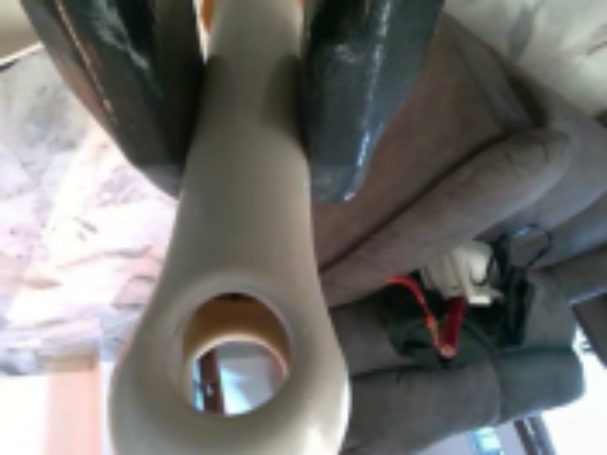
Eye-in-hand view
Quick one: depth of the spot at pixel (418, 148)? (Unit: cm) 93.9
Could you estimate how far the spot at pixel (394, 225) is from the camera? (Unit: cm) 95.8
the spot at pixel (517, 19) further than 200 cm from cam nope
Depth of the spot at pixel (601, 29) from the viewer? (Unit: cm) 131.5
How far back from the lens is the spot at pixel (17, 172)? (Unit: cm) 121.8
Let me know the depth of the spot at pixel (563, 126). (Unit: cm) 100.2
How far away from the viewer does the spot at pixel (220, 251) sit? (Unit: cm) 6.2
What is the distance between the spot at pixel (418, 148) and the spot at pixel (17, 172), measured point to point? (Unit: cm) 105.7
